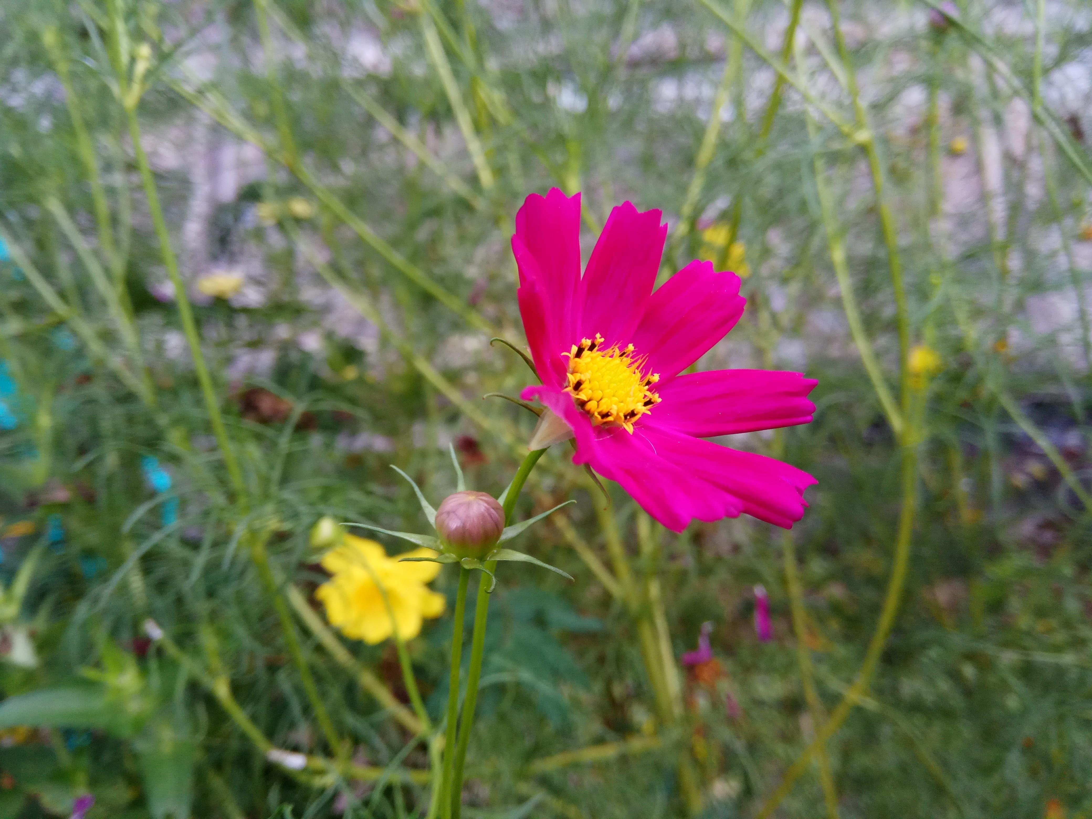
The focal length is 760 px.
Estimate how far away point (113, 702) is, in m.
0.16
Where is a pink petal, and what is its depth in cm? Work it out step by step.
Pixel: (699, 477)
Opposite edges: (577, 445), (806, 503)
Size in the image = √((806 − 577)² + (503 − 445)²) = 236 px
Real size ≈ 3.3 cm
Depth = focal length × real size ÷ size in the image = 760 × 3.3 ÷ 236 = 10.6 cm
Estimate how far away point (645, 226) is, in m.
0.12
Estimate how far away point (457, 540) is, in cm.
9.6
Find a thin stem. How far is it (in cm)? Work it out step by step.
Pixel: (186, 309)
Opposite edges: (120, 77), (241, 499)
Size in the image = √((241 − 120)² + (499 − 77)²) = 439 px
Real size ≈ 8.9 cm
Depth = focal length × real size ÷ size in the image = 760 × 8.9 ÷ 439 = 15.4 cm
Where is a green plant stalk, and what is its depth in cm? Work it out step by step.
Pixel: (219, 425)
Opposite edges: (115, 15), (339, 752)
Size in the image = √((339 − 115)² + (752 − 15)²) = 770 px
Real size ≈ 15.8 cm
Depth = focal length × real size ÷ size in the image = 760 × 15.8 ÷ 770 = 15.6 cm
